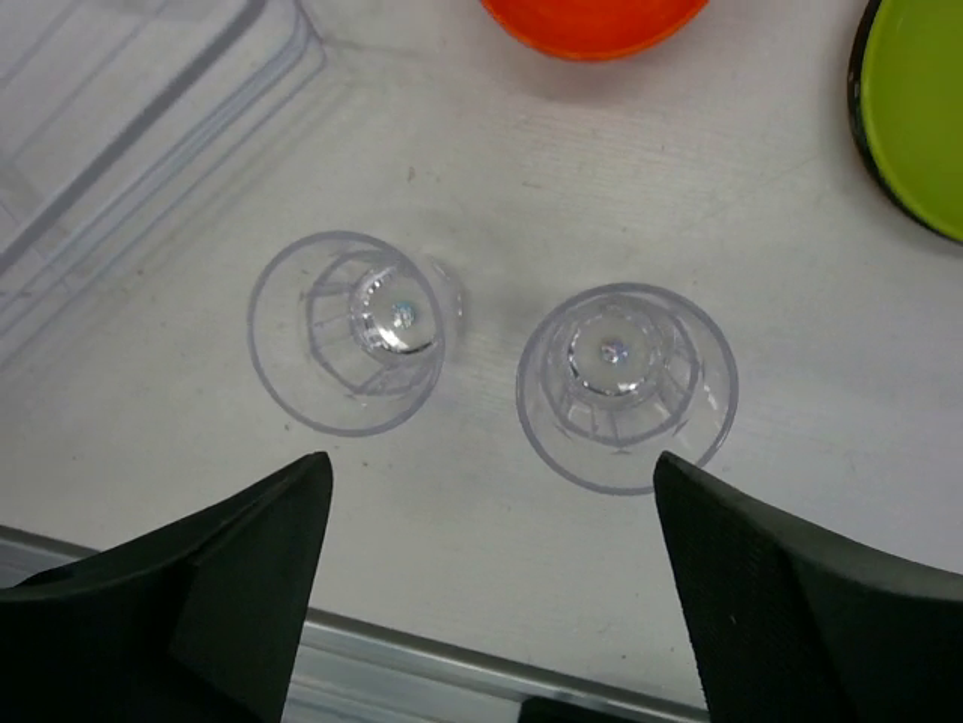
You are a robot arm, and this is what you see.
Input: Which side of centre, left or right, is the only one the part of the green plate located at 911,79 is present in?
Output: right
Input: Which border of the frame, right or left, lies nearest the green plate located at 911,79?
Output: right
